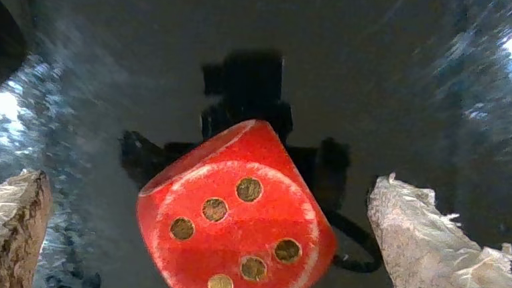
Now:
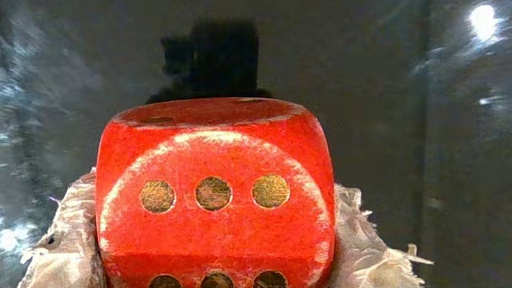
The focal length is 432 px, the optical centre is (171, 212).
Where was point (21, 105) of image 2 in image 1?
[59, 95]
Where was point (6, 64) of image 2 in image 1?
[49, 61]
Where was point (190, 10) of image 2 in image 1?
[206, 19]
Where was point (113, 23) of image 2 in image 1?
[140, 28]
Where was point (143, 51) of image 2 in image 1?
[164, 53]
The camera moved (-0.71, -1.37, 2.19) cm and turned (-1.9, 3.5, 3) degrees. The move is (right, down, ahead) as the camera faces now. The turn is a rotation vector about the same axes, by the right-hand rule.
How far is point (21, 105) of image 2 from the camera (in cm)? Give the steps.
In image 1: (59, 95)
Lens distortion: small
With the camera's turn undone = (59, 95) rotated by (1.9, -3.5, -3) degrees = (23, 84)
Parallax in y = 84 - 105 = -21 px
Pixels from centre = 84 - 212 = -128 px
Depth = (focal length · move down - pixels from centre · move ahead) / parallax = (432 · (-1.37) - (-128) · 2.19) / (-21) = (-591.84 - (-280.32)) / (-21) = -311.52 / (-21) = 14.8 cm
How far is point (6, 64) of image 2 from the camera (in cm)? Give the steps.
In image 1: (49, 61)
Lens distortion: small
With the camera's turn undone = (49, 61) rotated by (1.9, -3.5, -3) degrees = (10, 49)
Parallax in y = 49 - 64 = -15 px
Pixels from centre = 49 - 212 = -163 px
Depth = (focal length · move down - pixels from centre · move ahead) / parallax = (432 · (-1.37) - (-163) · 2.19) / (-15) = (-591.84 - (-356.97)) / (-15) = -234.87 / (-15) = 15.7 cm
